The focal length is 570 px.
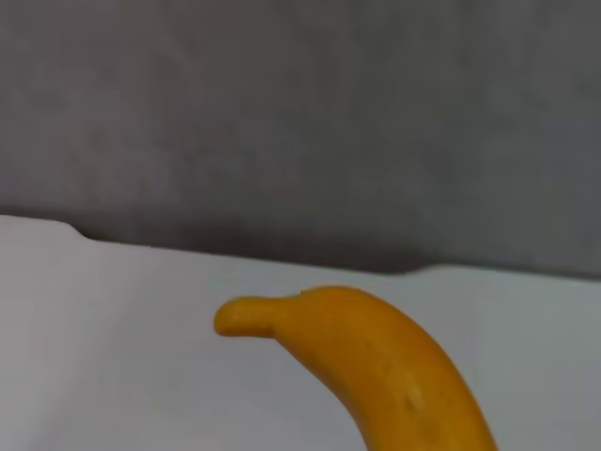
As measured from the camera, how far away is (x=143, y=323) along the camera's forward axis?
1.534 ft

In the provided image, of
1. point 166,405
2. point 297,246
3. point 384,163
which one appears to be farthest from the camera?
point 297,246

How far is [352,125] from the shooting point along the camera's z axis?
1.526 feet

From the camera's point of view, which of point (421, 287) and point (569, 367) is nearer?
point (569, 367)

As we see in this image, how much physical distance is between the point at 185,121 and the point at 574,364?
0.376m

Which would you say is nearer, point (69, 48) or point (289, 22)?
point (289, 22)

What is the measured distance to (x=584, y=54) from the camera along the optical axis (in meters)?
0.384

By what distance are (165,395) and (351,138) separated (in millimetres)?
247

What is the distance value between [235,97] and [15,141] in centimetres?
24.9

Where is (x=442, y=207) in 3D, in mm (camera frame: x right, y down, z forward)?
(117, -17, 491)

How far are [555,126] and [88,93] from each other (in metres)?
0.390

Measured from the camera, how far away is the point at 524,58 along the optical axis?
397mm

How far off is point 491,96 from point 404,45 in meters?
0.074

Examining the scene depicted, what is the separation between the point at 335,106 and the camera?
45.9 centimetres

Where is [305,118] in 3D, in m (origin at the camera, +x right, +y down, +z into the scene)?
(-0.001, -0.090, 0.474)

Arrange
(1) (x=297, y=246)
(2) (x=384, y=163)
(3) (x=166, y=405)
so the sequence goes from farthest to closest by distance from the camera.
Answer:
(1) (x=297, y=246), (2) (x=384, y=163), (3) (x=166, y=405)

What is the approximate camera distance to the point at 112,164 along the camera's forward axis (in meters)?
0.559

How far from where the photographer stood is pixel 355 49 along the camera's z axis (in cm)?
42.5

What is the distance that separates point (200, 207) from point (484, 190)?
0.269 metres

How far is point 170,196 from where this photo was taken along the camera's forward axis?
56.7cm

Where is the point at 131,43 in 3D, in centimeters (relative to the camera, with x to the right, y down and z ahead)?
(-14.5, -15.1, 47.4)

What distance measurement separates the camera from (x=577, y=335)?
46.4 centimetres

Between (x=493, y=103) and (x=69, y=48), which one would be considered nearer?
(x=493, y=103)
